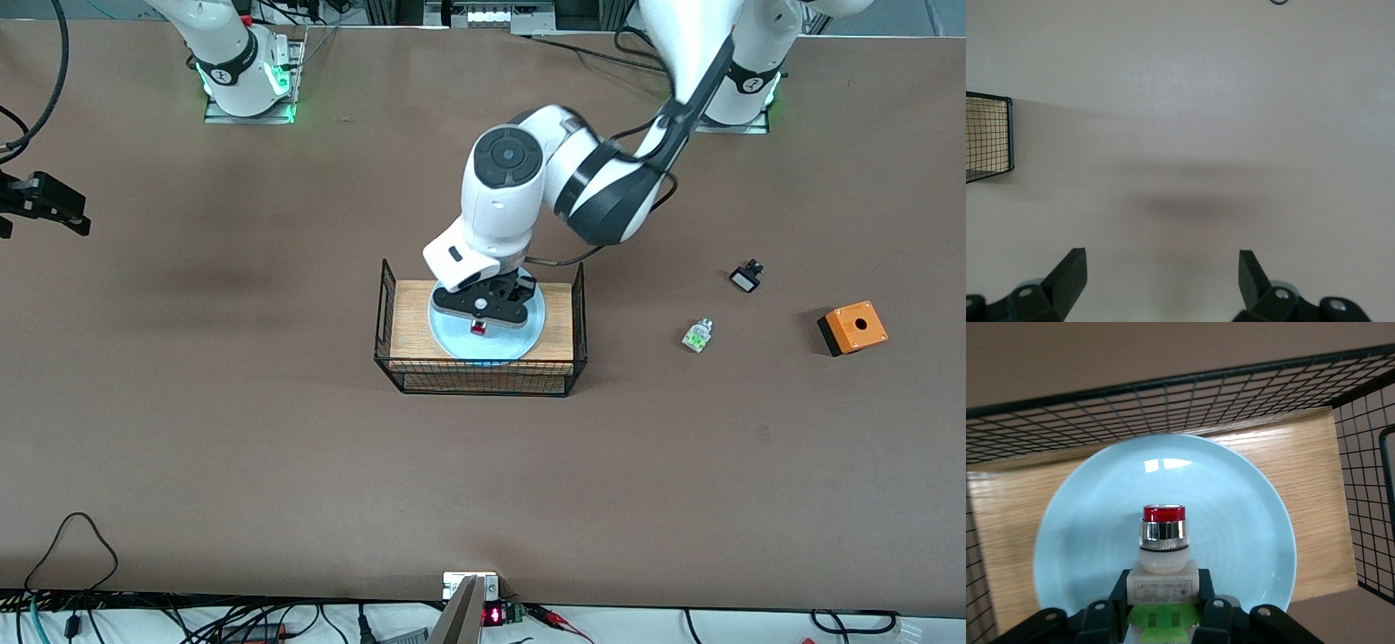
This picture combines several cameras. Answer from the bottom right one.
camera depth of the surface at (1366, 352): 11.4 centimetres
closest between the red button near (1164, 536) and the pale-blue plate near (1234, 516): the red button
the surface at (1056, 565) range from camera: 18.6 centimetres
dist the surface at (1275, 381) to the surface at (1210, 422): 6.5 centimetres
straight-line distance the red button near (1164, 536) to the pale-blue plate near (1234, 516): 8.5 centimetres
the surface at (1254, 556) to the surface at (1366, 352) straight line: 14.6 centimetres
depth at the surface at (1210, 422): 19.9 centimetres
